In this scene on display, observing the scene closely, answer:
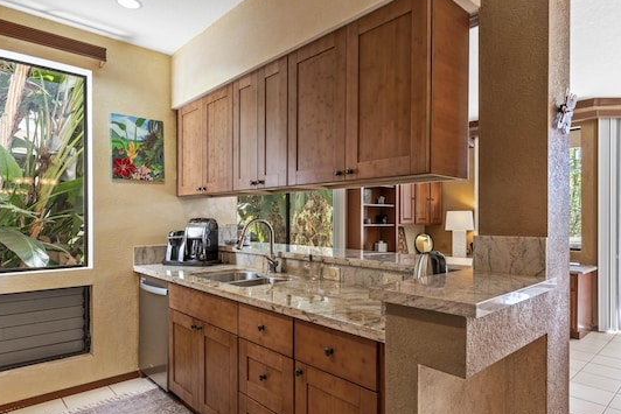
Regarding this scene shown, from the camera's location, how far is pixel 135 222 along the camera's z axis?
3.41 metres

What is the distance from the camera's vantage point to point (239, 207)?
15.2ft

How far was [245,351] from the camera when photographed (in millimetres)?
2094

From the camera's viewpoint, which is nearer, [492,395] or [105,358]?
[492,395]

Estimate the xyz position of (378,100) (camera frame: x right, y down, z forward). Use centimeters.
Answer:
(32, -49, 190)

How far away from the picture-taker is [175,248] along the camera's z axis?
3.37 meters

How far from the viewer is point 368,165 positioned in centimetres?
194

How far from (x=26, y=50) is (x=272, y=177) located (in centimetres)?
201

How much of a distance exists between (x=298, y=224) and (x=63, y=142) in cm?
278

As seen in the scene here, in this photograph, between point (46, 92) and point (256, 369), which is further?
point (46, 92)

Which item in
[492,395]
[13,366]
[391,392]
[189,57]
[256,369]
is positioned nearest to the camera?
[391,392]

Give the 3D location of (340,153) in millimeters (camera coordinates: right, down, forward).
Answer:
(154, -275, 2086)

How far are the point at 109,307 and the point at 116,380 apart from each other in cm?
59

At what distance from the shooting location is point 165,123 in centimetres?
361

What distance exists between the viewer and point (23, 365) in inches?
114

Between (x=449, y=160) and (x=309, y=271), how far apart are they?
4.07ft

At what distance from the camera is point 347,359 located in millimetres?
1548

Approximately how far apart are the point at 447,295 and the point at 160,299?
8.02 feet

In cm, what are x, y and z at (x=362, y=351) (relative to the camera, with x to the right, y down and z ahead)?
(19, 54, 149)

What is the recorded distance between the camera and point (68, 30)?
3127 mm

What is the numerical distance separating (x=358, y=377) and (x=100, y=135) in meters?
2.80

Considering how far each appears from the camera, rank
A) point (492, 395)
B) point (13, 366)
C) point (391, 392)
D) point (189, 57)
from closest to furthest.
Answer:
point (391, 392) → point (492, 395) → point (13, 366) → point (189, 57)

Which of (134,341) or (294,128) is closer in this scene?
(294,128)
